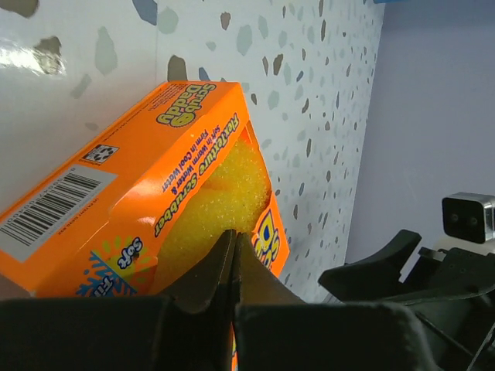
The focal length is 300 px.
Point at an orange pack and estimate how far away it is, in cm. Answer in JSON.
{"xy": [85, 235], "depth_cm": 8.0}
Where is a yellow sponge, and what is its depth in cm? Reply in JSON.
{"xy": [230, 200], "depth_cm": 13.8}
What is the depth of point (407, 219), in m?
0.58
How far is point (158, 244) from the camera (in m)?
0.10
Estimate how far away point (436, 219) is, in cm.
55.9
